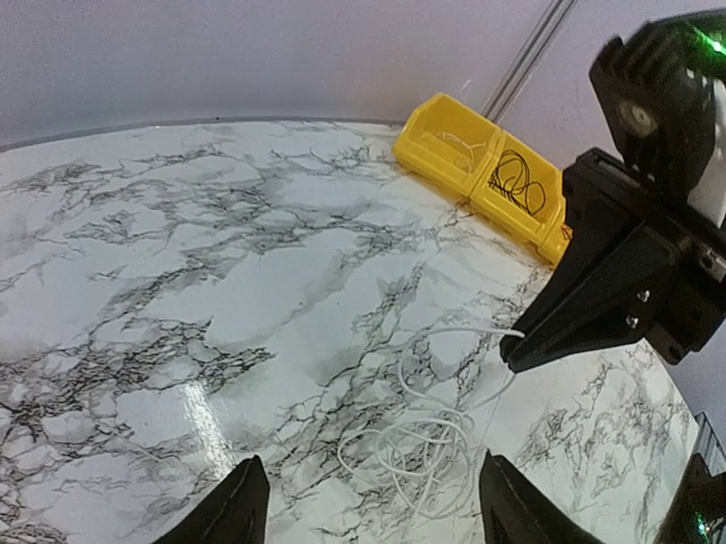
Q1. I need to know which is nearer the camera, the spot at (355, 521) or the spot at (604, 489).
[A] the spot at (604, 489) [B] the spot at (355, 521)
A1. [B]

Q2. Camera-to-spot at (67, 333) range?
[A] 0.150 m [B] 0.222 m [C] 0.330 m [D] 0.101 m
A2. [B]

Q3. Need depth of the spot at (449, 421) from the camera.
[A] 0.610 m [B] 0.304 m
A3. [B]

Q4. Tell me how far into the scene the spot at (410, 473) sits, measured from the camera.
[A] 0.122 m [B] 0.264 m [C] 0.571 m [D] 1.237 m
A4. [B]

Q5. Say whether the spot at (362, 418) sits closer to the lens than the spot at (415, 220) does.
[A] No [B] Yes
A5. [B]

